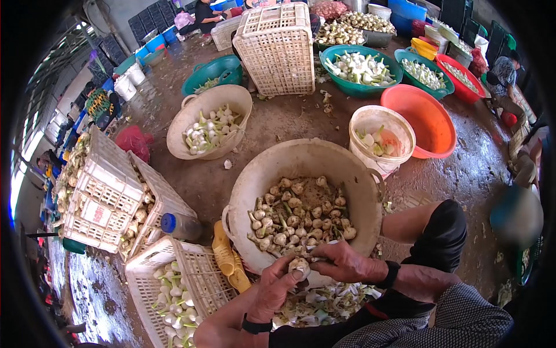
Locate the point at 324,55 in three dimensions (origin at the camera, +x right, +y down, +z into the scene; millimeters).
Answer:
(274, -834, 960)

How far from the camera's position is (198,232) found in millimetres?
664

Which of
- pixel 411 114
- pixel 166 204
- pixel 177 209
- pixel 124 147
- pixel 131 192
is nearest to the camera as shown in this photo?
pixel 131 192

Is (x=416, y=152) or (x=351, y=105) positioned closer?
(x=416, y=152)

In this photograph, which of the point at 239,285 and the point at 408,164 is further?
the point at 408,164

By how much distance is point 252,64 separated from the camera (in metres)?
0.770

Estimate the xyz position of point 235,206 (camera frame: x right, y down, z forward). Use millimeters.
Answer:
(-171, 95, 620)

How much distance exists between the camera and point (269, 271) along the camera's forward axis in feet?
1.037

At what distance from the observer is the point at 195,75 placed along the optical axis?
122.7 centimetres

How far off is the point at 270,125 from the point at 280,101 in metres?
0.208

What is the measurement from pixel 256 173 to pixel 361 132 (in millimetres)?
493

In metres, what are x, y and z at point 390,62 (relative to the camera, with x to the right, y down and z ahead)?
(0.767, -0.838, 0.887)

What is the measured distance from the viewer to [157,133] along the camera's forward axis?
122.2 centimetres

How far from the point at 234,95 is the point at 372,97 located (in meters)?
0.886

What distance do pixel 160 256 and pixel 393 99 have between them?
4.630 ft

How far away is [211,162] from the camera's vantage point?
0.928 metres

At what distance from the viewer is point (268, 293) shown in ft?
0.921

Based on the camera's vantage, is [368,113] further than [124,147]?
No

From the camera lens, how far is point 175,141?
35.46 inches

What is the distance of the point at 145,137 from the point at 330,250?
1727 mm

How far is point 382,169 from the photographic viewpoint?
1.914 ft

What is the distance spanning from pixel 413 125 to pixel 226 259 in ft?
4.144

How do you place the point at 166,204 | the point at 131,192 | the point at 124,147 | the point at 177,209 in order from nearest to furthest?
1. the point at 131,192
2. the point at 166,204
3. the point at 177,209
4. the point at 124,147
